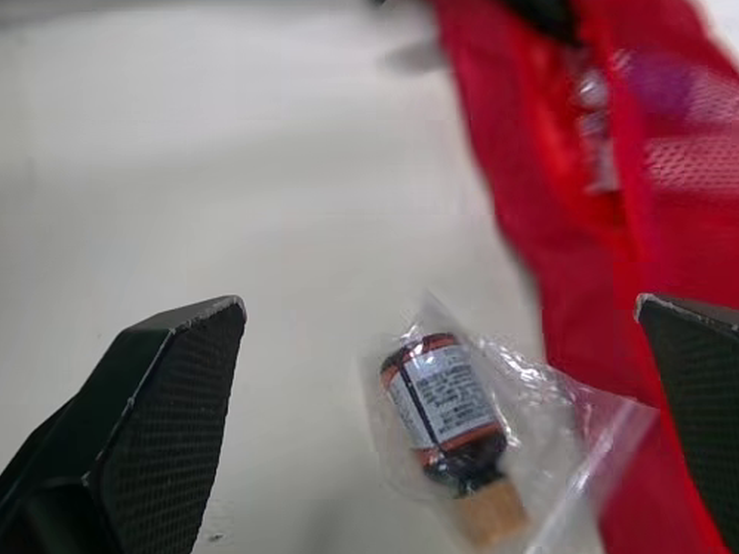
What depth does the camera see the bagged vial at (x=442, y=411) at, in cm? Round it. Digits only.
17

What depth does the camera see point (x=659, y=350) at, in cm? Round it. Digits only.
9

What depth does the camera see point (x=671, y=397) at, in cm? Round it. Digits only.
9

What depth does the camera see point (x=11, y=259) at, in cm? Round it. Digits only.
19

What depth does the camera see point (x=329, y=351) at, in cm? Round it. Digits only.
19

What depth does the camera see point (x=61, y=219) at, in cm? Round it. Digits only.
20

